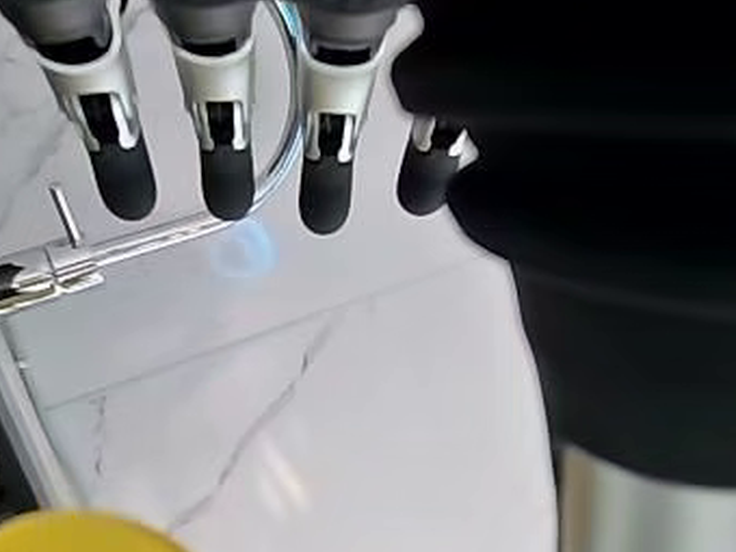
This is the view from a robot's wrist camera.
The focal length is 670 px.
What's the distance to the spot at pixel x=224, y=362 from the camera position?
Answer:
68.3 cm
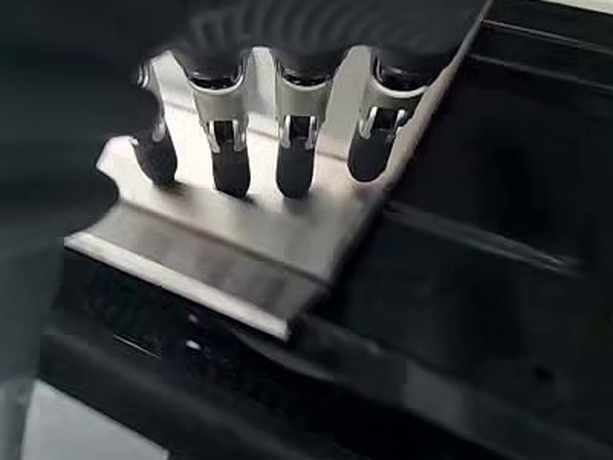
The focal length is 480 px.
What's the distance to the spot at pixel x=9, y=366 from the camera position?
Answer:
6.2 cm
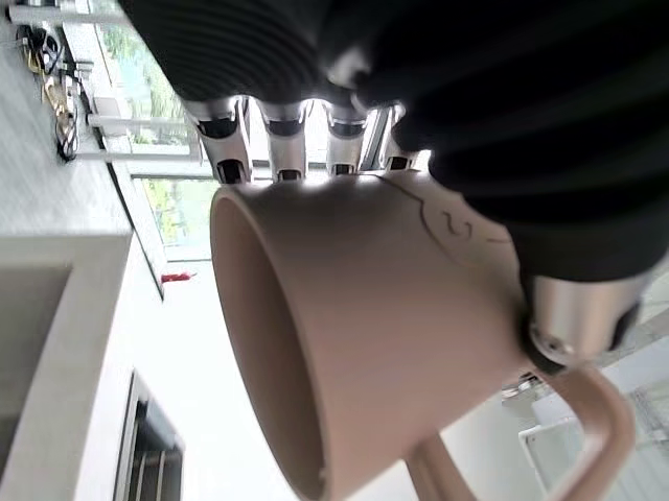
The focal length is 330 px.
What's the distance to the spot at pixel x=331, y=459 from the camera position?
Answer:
7.1 cm
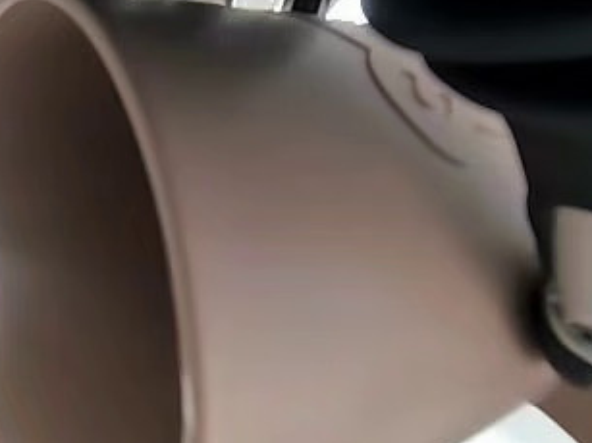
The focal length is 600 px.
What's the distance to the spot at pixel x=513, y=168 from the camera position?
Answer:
11.3 cm
